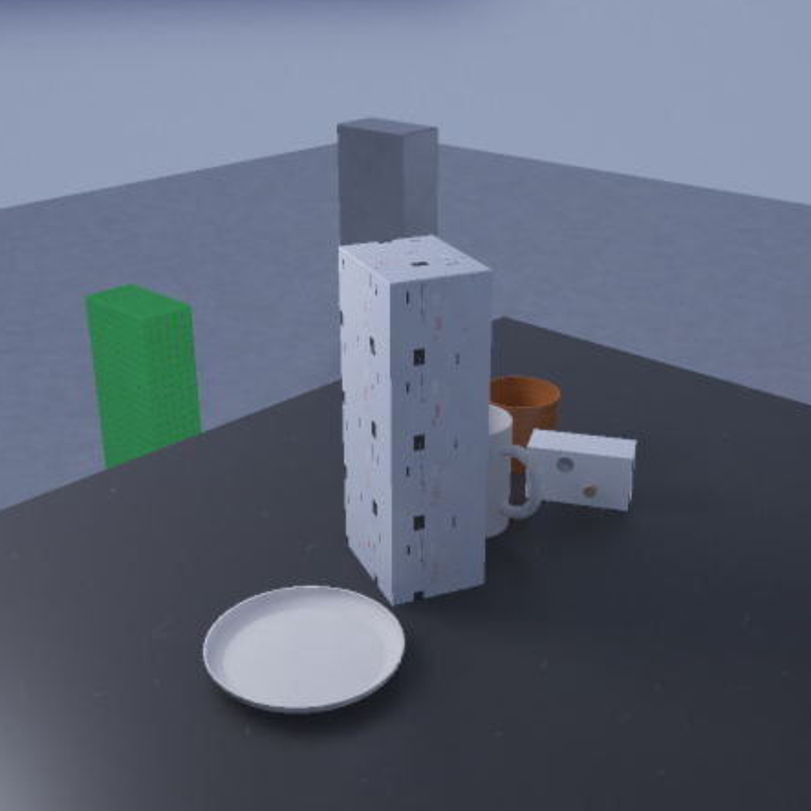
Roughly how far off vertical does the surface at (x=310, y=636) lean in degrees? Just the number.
90
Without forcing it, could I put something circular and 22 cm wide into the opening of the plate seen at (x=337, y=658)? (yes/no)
no
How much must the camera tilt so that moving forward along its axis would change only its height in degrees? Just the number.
66
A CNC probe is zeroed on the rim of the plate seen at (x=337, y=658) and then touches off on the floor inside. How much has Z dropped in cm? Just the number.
1
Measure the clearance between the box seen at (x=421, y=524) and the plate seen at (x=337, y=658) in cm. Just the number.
2
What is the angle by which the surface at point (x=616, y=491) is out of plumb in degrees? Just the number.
0
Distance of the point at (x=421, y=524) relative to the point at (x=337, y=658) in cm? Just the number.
11
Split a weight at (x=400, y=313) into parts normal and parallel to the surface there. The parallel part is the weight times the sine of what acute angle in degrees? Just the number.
90
